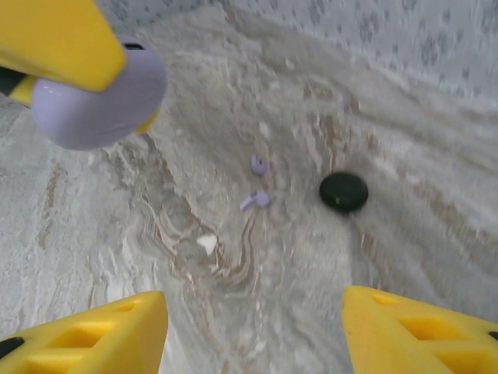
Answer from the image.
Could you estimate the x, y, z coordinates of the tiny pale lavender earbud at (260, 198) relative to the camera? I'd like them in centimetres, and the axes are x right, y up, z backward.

(1.1, -1.1, -31.6)

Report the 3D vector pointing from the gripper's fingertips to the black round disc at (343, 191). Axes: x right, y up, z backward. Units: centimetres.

(9.3, 3.1, -21.3)

